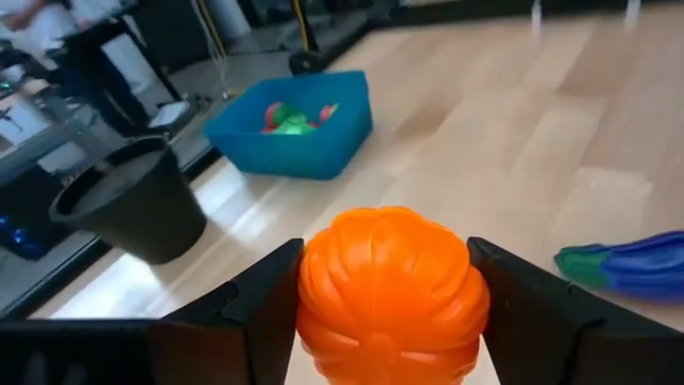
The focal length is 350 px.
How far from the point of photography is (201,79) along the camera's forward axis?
11.782 ft

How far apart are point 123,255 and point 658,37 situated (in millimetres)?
643

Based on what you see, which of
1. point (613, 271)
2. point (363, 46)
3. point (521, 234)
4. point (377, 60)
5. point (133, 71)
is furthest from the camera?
point (133, 71)

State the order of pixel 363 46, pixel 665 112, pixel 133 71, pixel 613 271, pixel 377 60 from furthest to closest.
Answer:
pixel 133 71 > pixel 363 46 > pixel 377 60 > pixel 665 112 > pixel 613 271

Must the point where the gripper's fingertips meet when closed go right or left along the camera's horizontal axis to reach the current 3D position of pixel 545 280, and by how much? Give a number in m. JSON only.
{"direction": "right", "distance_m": 0.033}

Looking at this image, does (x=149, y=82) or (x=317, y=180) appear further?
(x=149, y=82)

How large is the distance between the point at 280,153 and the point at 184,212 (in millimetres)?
114

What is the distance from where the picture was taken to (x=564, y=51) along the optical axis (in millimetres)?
408

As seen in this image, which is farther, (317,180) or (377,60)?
(377,60)

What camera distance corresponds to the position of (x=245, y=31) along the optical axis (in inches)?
168.82

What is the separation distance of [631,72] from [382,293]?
409 mm

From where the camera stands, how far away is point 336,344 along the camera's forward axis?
8.0 cm

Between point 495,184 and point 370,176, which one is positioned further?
point 370,176

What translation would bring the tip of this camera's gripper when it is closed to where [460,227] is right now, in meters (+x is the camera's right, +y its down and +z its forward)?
(0.081, 0.006, 0.165)

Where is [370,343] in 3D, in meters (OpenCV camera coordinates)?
(0.006, 0.033, 0.077)

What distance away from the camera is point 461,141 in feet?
1.15

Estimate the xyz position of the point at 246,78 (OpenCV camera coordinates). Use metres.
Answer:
(-0.946, -1.124, 3.302)

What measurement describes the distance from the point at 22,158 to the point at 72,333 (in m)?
2.57

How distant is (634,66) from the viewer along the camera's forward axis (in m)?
0.35

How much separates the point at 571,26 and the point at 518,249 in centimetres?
37.1

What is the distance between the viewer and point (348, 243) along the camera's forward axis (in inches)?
3.28

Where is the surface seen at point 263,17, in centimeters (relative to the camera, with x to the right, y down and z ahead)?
(-99.6, -217.2, 418.8)

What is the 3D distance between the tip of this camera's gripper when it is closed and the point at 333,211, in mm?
229

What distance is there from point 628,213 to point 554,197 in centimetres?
4.7

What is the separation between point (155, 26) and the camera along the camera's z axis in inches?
137.02

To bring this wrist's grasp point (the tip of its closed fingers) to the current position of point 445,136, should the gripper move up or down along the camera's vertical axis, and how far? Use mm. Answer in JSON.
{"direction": "up", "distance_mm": 82}

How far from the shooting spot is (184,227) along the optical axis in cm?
35.5
